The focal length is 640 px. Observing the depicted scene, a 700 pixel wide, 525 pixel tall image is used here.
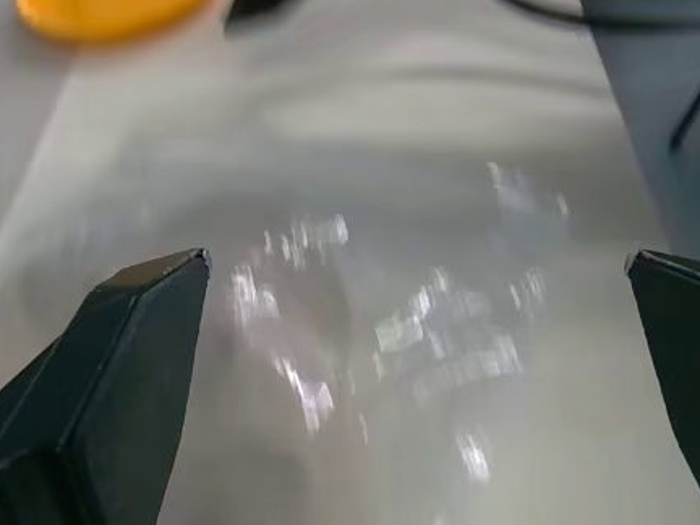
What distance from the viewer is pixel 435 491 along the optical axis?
26.5cm

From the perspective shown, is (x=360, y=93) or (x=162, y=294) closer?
(x=162, y=294)

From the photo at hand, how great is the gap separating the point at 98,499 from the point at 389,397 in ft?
0.770

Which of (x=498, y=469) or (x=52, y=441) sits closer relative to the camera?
(x=52, y=441)

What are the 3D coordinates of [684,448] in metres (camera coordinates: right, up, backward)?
(0.045, -0.025, -0.086)

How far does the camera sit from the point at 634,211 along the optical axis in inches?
13.06

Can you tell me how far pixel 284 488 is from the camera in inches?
10.79

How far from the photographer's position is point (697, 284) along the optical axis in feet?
0.270

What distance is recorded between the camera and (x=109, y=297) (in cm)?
7.8

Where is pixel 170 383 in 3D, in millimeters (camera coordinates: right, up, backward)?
(-23, -16, -84)

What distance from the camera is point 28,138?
17.90 inches

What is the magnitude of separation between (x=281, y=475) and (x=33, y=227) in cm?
23.2

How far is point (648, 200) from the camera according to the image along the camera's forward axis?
13.20 inches

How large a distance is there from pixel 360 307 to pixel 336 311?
1.2 centimetres

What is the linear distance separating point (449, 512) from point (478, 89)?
0.833 feet

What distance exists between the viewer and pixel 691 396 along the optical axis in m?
0.084

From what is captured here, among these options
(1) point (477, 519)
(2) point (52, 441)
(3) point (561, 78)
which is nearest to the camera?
(2) point (52, 441)

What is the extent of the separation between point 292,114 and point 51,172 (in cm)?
16.6

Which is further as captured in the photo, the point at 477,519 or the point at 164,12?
the point at 164,12

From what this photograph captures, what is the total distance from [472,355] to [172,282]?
0.230 meters

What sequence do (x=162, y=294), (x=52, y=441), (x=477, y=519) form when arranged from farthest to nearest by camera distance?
(x=477, y=519)
(x=162, y=294)
(x=52, y=441)

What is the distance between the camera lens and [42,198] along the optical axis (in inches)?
16.23

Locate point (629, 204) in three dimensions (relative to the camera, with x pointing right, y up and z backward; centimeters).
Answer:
(14.8, 3.1, -33.5)
